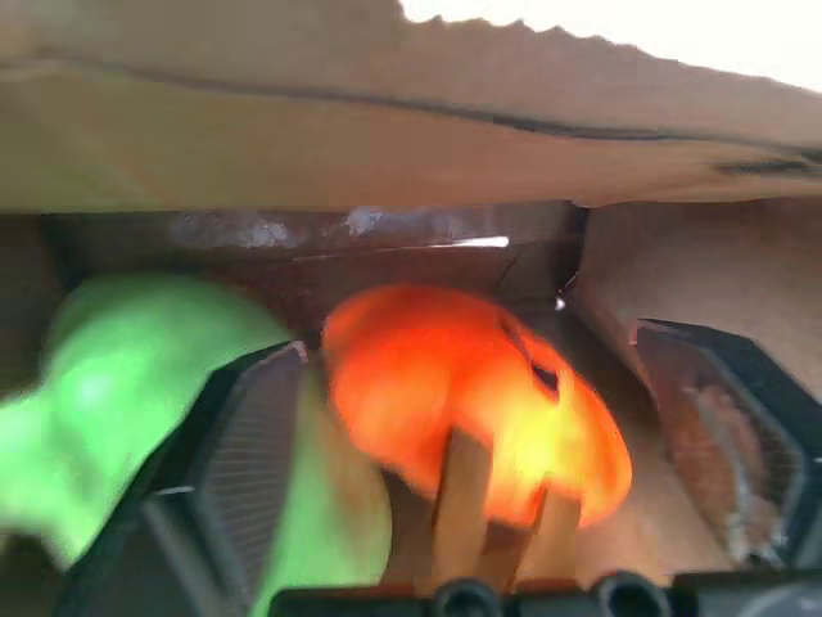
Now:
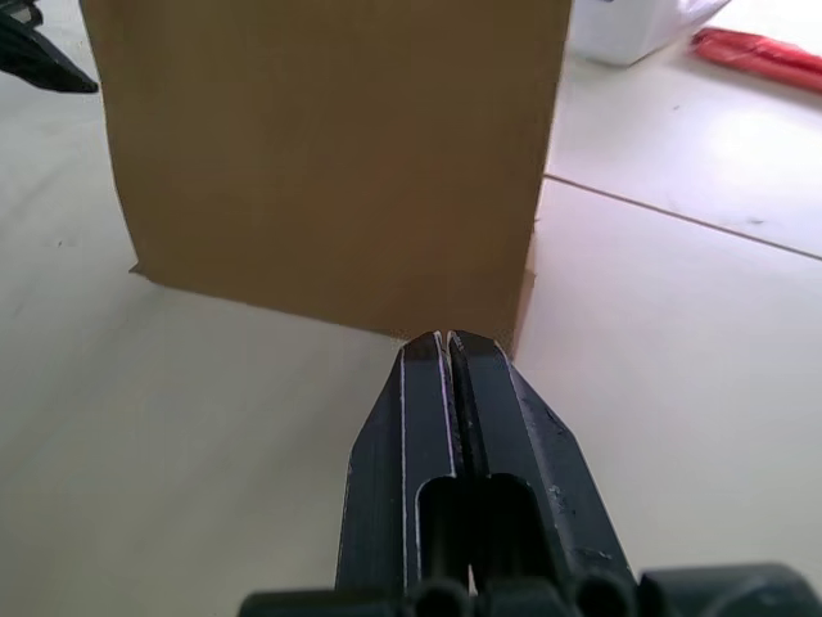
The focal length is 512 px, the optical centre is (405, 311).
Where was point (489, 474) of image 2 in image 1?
on the gripper
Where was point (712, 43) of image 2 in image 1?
out of view
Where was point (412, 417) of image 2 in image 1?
on the gripper
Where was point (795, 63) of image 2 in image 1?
out of view
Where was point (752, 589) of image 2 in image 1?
on the gripper
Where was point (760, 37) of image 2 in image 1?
out of view
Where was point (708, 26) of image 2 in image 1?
out of view
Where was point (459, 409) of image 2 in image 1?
on the gripper
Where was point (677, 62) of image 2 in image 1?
out of view
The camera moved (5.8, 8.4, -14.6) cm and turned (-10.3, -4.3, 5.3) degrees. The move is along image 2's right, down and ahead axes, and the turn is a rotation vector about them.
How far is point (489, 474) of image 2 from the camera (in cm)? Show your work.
Match in image 1: it moves with the camera, so can't triangulate
Depth ≈ 6.2 cm
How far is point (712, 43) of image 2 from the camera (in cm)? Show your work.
Match in image 1: out of view, so can't triangulate
Depth ≈ 40.8 cm
